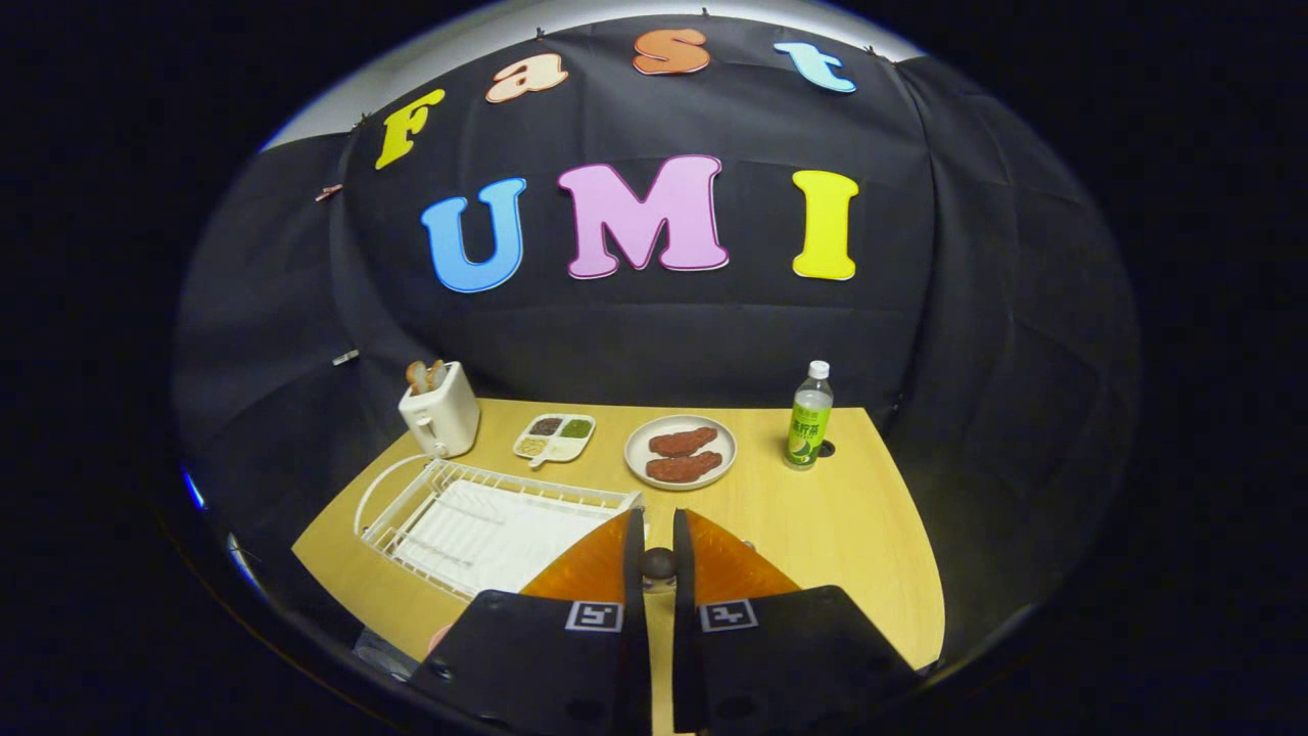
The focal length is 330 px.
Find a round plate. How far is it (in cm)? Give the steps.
Position in the image: (639, 455)
Edges: (624, 453), (736, 453)
Apparent size = 736 - 624 = 112 px
Actual size ≈ 19.3 cm
Distance = focal length × actual size / apparent size = 330 × 19.3 / 112 = 56.9 cm
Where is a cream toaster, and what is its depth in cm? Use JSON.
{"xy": [439, 415], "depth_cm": 53.4}
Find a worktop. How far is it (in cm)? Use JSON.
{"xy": [818, 521], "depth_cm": 40.0}
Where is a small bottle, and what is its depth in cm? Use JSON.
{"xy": [809, 415], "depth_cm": 45.6}
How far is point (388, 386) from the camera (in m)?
0.818
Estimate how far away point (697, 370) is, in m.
0.766
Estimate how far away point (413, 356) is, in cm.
82.8
